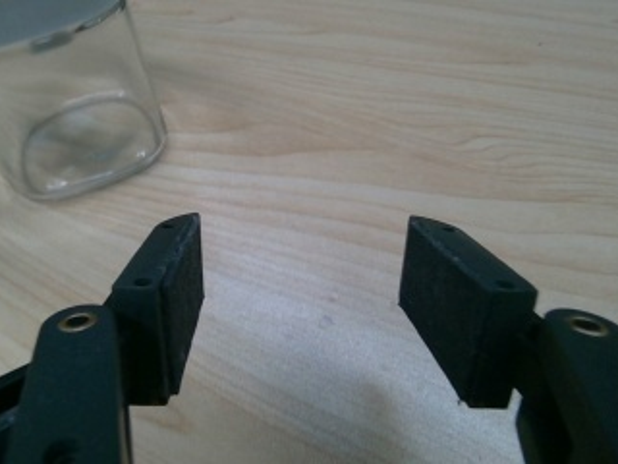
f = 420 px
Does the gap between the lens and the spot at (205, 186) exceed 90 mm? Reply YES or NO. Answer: YES
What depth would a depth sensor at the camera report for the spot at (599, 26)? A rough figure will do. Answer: 268 mm
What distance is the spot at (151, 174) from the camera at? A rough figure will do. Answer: 188 mm
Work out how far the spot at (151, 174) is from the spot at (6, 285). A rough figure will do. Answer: 74 mm
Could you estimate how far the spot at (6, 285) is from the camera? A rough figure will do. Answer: 150 mm
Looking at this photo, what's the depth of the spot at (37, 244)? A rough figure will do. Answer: 162 mm
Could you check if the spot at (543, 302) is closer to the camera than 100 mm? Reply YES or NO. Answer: NO
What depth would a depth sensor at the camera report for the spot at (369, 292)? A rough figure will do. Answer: 152 mm
